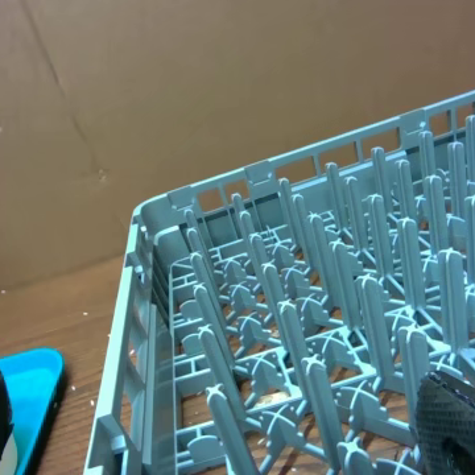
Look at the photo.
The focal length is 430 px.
How far are you from the dish rack seen at [442, 222]? Measure from the fingertips.
Answer: 348 mm
